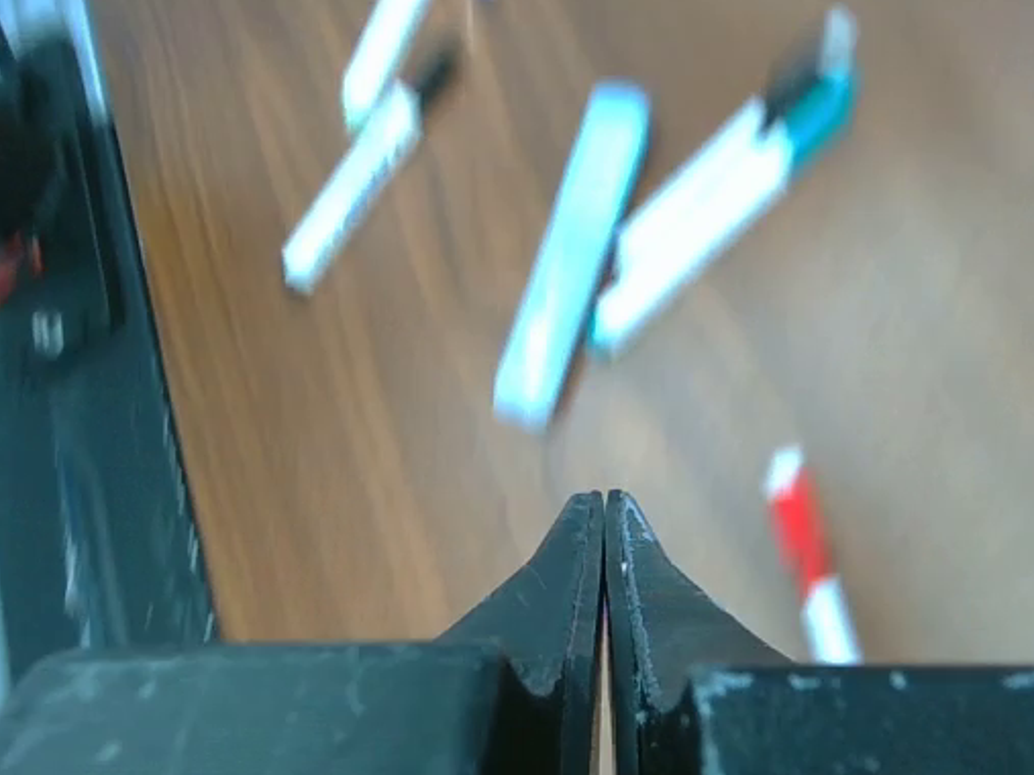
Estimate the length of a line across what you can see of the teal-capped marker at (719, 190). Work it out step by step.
Actual size ≈ 12.7 cm
Edges: (593, 321), (853, 53)
Size in pixels = √((853 − 593)² + (321 − 53)²) = 373 px
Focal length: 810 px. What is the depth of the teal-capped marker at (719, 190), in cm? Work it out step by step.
Distance from the camera = focal length × actual size ÷ size in pixels = 810 × 12.7 ÷ 373 = 27.6 cm
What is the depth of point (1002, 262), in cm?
24.4
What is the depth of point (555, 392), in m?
0.282
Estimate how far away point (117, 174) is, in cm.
39.4
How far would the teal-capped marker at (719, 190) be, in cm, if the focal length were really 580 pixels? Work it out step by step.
Distance from the camera = focal length × actual size ÷ size in pixels = 580 × 12.7 ÷ 373 = 19.7 cm
